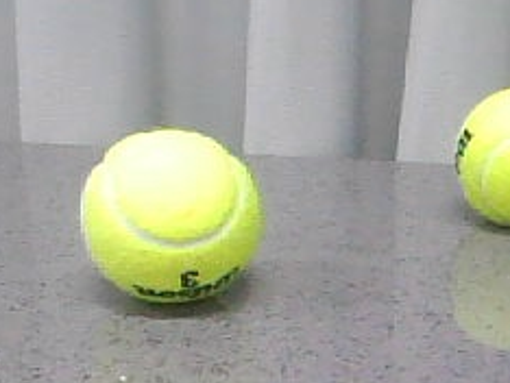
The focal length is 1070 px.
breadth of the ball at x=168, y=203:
66 millimetres.
